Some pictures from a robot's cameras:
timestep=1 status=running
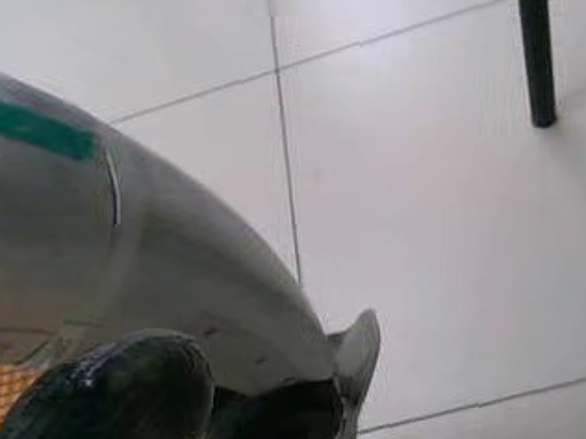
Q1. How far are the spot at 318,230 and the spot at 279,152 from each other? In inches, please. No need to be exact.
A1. 5

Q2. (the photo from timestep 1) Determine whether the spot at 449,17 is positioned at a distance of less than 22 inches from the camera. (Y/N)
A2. N

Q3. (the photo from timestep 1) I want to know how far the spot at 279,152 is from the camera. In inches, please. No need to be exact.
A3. 38

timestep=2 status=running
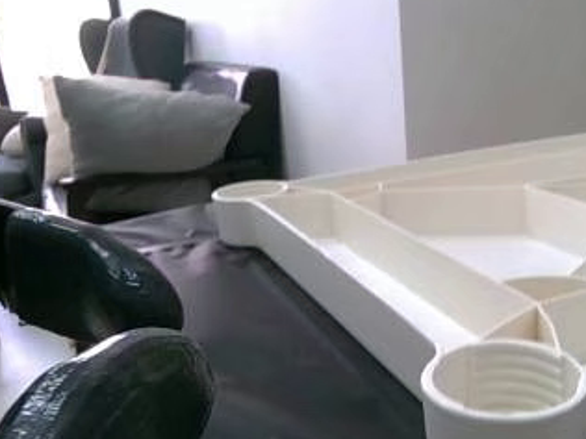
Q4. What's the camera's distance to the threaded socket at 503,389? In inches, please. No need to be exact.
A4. 10

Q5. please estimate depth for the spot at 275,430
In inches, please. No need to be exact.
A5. 11

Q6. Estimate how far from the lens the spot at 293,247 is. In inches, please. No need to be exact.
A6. 17

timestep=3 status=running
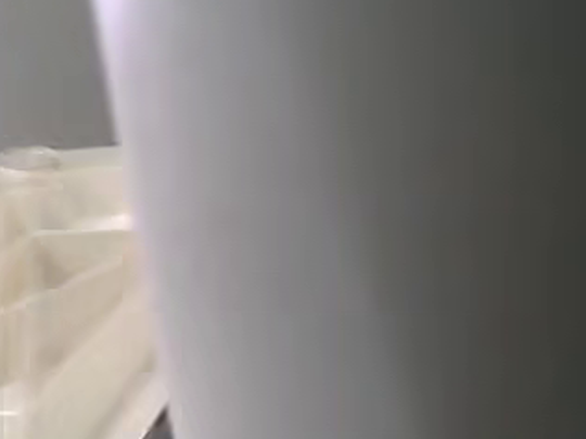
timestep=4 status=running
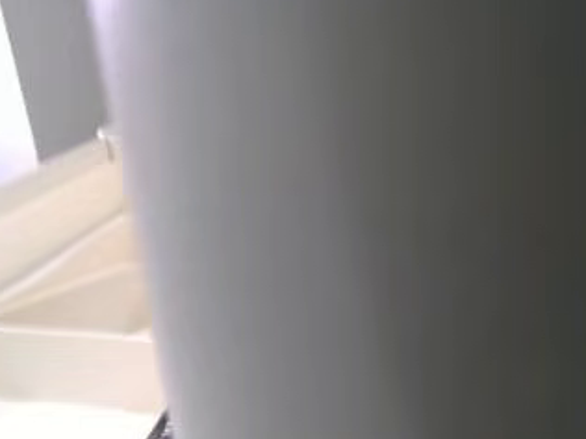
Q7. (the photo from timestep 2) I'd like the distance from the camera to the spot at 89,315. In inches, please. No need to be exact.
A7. 7

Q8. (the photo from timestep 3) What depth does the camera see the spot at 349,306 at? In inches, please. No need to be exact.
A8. 2

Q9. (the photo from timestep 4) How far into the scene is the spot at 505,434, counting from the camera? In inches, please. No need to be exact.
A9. 2

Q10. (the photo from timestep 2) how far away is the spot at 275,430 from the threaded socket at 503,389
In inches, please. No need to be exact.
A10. 4

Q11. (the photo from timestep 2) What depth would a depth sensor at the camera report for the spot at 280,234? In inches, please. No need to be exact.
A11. 18

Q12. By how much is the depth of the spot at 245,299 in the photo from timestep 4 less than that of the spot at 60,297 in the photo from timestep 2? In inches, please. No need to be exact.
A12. 5

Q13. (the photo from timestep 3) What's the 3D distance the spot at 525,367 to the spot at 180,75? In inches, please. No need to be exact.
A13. 1

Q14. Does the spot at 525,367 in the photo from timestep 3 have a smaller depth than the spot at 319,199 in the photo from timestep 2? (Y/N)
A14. Y

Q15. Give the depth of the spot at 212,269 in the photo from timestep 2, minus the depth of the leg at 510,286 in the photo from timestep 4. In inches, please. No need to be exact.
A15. 18

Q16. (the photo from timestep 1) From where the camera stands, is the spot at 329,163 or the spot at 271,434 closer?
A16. spot at 271,434

